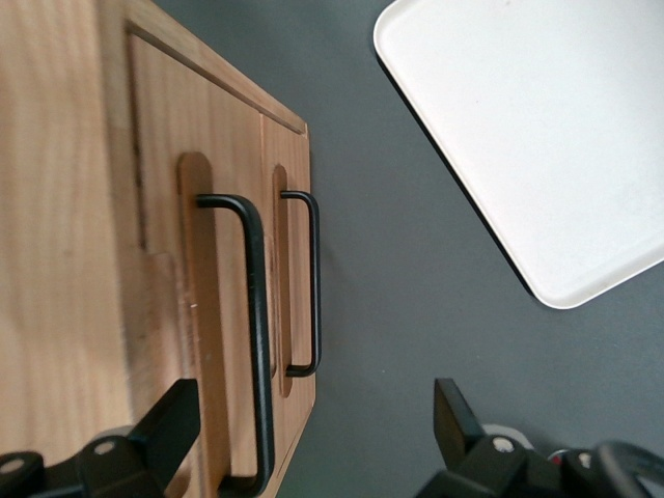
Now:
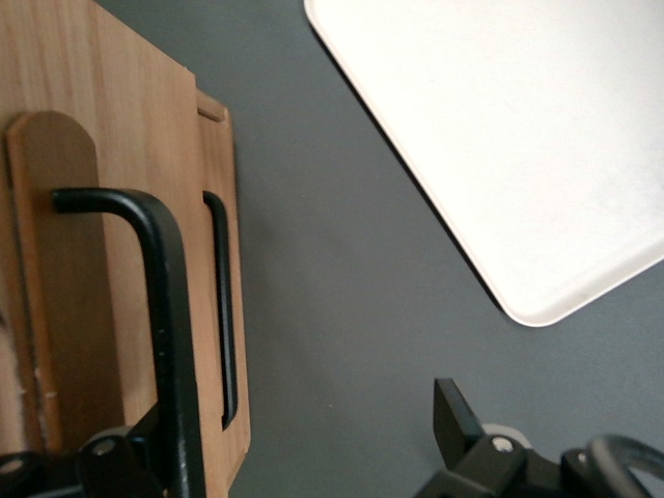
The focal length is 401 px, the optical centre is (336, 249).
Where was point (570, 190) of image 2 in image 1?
[594, 194]
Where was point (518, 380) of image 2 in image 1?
[545, 355]
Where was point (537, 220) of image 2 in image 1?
[565, 219]
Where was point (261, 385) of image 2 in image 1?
[325, 352]
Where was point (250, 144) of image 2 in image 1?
[324, 152]
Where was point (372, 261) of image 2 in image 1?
[423, 251]
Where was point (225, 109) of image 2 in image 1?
[305, 124]
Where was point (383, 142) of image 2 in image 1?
[434, 152]
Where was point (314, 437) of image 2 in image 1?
[368, 398]
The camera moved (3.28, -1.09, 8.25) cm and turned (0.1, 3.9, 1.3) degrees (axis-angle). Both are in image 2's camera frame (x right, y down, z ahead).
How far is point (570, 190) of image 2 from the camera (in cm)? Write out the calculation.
Match in image 1: (594, 194)
Lens distortion: small
Corrected for the turn = (594, 194) rotated by (-0.1, -3.9, -1.3) degrees = (556, 192)
Parallax in x = 556 - 570 = -14 px
Pixels from centre = 556 - 336 = 220 px
Depth = (focal length × move right - pixels from centre × move ahead) / parallax = (401 × 3.28 - 220 × 8.25) / (-14) = (1315.28 - 1815) / (-14) = -499.72 / (-14) = 35.7 cm
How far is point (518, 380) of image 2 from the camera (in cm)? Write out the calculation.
Match in image 1: (545, 355)
Lens distortion: small
Corrected for the turn = (545, 355) rotated by (-0.1, -3.9, -1.3) degrees = (514, 348)
Parallax in y = 348 - 380 = -32 px
Pixels from centre = 348 - 249 = 99 px
Depth = (focal length × move down - pixels from centre × move ahead) / parallax = (401 × (-1.09) - 99 × 8.25) / (-32) = (-437.09 - 816.75) / (-32) = -1253.84 / (-32) = 39.2 cm
